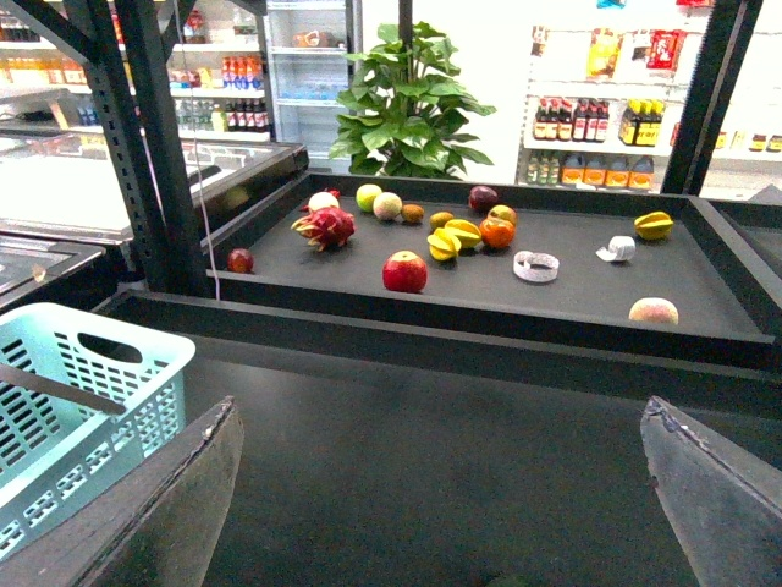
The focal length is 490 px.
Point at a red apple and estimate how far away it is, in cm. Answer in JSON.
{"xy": [403, 272], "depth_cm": 100.6}
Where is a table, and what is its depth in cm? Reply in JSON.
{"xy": [428, 465], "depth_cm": 63.9}
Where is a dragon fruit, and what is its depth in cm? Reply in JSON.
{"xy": [326, 228], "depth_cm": 121.3}
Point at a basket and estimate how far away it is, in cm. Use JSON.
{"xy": [152, 416], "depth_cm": 53.7}
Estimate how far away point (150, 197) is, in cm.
85.4
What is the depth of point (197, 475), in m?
0.08
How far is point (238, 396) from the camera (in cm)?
76.0
